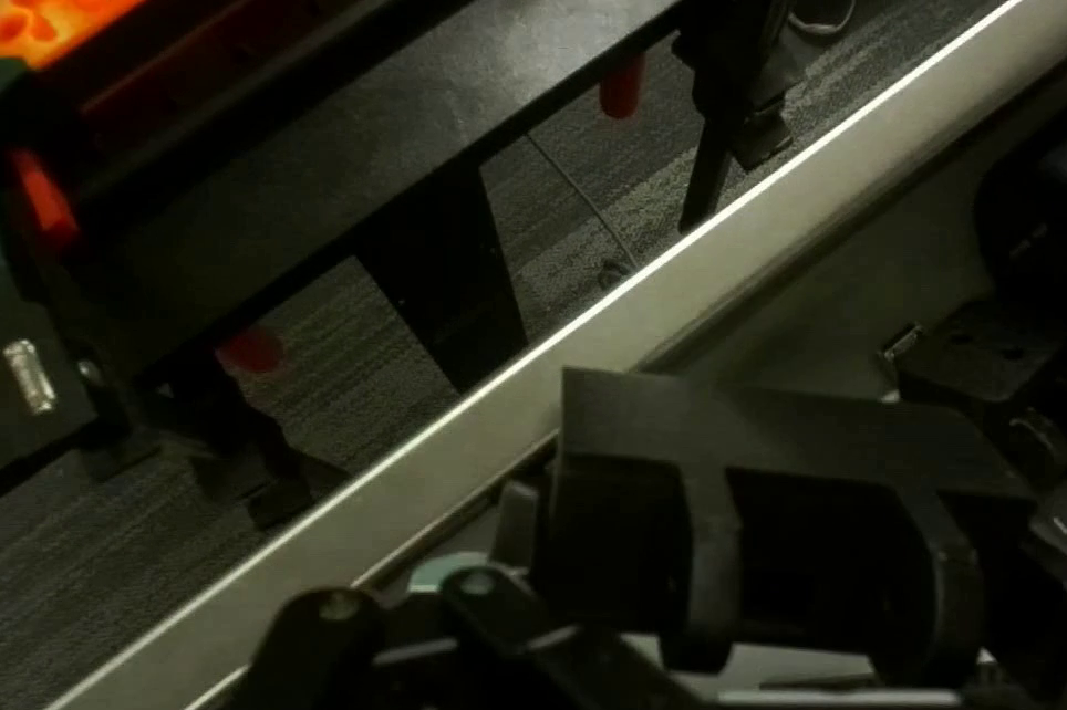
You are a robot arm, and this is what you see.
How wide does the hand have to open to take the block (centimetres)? 4.5 centimetres.
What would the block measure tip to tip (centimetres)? 6.2 centimetres.
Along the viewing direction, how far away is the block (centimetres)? 13.8 centimetres.
